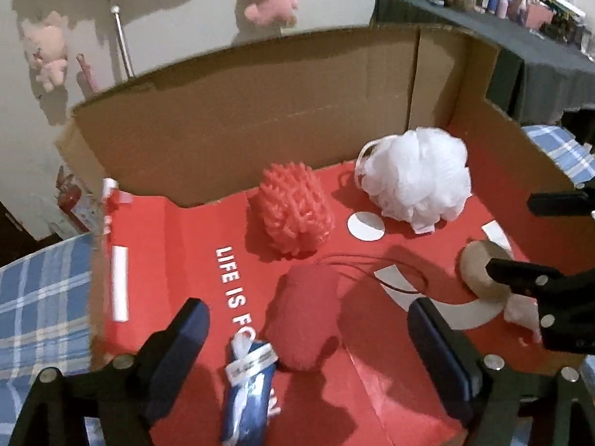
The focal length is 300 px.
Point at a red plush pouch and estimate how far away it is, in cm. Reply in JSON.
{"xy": [307, 318], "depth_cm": 17.2}
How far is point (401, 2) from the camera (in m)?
0.78
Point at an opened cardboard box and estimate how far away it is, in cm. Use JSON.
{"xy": [229, 117], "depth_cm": 21.5}
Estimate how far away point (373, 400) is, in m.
0.16
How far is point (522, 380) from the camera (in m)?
0.06
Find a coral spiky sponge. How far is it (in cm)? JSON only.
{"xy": [293, 211], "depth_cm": 19.3}
